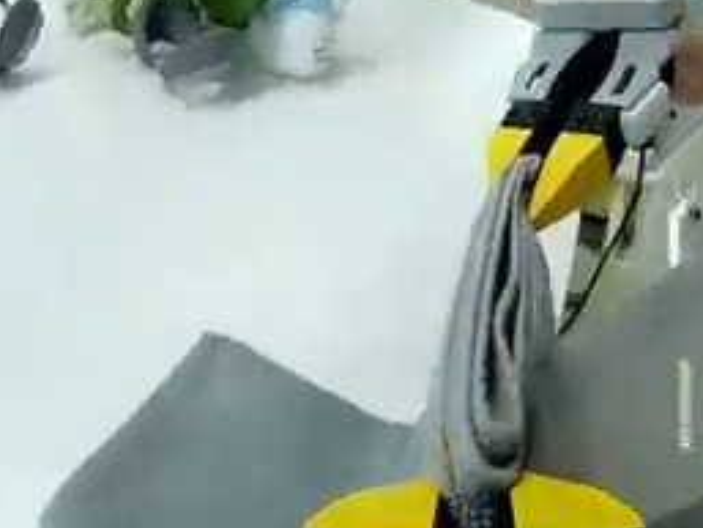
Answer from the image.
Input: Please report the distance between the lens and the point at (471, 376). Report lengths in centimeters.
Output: 11.8 cm
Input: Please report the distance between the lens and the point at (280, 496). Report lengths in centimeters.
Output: 29.8 cm
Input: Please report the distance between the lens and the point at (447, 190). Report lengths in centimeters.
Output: 61.4 cm
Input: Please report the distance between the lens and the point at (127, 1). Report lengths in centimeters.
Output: 66.8 cm
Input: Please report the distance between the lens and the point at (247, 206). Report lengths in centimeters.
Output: 50.5 cm
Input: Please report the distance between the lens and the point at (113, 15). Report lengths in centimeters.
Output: 67.1 cm
